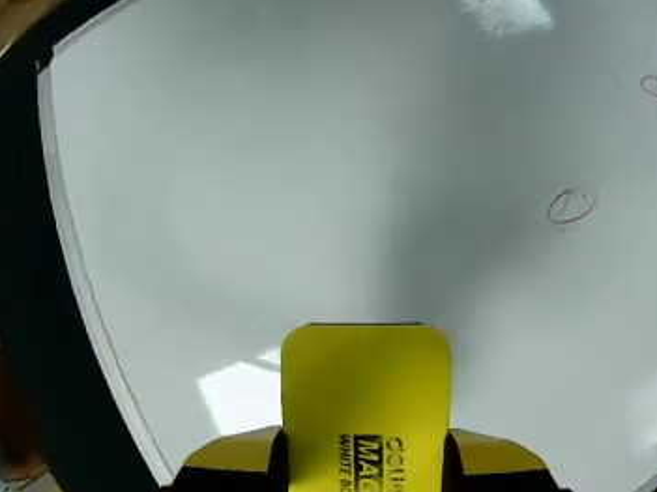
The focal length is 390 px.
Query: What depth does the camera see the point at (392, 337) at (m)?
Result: About 0.099 metres from the camera.
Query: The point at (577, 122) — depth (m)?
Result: About 0.234 metres.
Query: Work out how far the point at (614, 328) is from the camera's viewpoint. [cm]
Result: I'd say 22.3 centimetres.
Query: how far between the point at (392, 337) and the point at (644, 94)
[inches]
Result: Approximately 12.4 inches.
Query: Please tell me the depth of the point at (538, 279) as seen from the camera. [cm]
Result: About 23.0 centimetres.
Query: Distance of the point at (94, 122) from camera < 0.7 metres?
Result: yes
